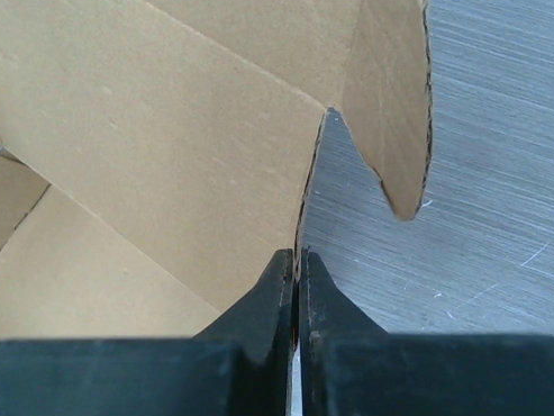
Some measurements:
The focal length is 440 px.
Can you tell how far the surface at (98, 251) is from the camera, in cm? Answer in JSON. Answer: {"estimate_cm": 38.2}
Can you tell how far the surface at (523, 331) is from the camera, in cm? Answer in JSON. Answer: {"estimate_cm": 33.0}
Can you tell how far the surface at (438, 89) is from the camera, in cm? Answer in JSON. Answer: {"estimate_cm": 36.0}
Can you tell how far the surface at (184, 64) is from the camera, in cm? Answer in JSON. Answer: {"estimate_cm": 18.5}
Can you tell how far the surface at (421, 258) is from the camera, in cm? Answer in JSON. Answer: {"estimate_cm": 34.8}
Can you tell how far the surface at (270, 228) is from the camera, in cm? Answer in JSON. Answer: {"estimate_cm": 20.2}
